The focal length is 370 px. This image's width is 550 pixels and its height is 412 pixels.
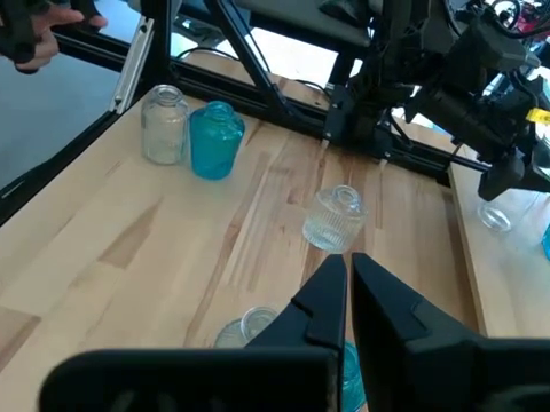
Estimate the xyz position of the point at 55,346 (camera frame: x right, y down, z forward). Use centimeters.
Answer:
(-18.8, 12.1, 33.7)

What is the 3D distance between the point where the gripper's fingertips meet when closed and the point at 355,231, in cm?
36.1

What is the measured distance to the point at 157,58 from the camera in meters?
0.614

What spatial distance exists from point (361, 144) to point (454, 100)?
21.5 centimetres

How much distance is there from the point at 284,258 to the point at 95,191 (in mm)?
240

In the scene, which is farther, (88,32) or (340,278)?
(88,32)

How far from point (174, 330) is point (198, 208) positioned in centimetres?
16.3

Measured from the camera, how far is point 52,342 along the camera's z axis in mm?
338

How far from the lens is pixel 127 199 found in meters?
0.467

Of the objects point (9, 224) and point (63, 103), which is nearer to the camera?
point (9, 224)

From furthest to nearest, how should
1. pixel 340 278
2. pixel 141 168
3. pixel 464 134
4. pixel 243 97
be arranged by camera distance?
pixel 243 97 → pixel 141 168 → pixel 464 134 → pixel 340 278

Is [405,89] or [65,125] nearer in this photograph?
[405,89]

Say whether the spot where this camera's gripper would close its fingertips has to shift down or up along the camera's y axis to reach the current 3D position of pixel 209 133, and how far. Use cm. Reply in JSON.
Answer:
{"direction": "up", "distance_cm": 10.9}

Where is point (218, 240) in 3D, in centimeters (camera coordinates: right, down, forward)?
(-6.6, 4.2, 45.2)

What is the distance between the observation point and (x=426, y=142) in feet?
2.320

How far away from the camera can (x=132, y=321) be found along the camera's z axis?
36.4 cm

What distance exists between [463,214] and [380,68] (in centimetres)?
24.9

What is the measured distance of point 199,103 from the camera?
65.0cm

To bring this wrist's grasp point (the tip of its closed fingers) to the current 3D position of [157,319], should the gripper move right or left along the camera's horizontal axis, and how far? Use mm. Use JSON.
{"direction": "left", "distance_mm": 134}

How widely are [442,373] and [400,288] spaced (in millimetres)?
34

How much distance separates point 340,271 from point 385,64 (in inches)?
20.22

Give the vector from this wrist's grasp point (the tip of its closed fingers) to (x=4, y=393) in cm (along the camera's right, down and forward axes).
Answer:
(-23.0, 12.6, 19.9)

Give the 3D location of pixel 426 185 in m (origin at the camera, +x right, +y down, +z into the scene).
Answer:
(0.267, -0.035, 0.628)

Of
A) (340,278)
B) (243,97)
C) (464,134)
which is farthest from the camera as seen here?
(243,97)

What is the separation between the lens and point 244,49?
1.921ft

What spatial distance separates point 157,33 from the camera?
0.592 metres

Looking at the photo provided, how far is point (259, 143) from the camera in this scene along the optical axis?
60.8 centimetres
